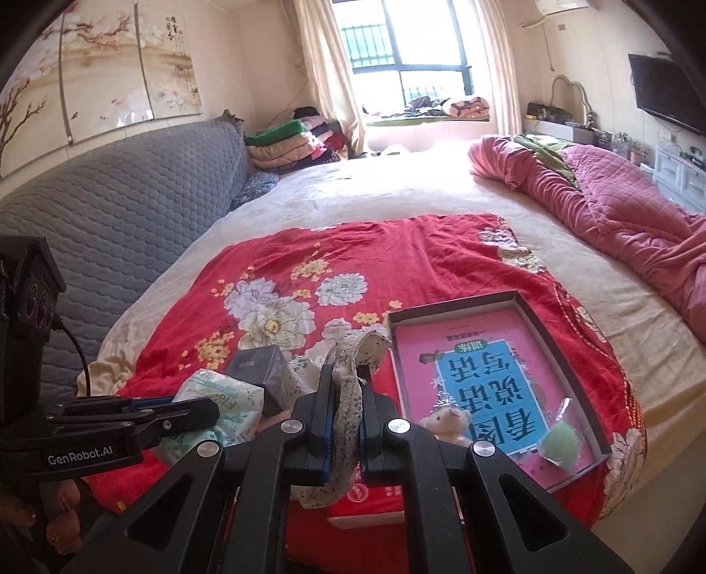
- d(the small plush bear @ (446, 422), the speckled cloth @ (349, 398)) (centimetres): 21.5
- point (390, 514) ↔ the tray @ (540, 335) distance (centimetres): 32.5
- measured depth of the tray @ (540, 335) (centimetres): 33.0
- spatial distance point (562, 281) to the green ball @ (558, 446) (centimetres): 38.5
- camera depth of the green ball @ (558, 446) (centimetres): 17.9
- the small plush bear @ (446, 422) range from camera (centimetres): 25.4
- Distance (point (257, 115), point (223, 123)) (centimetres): 107.4
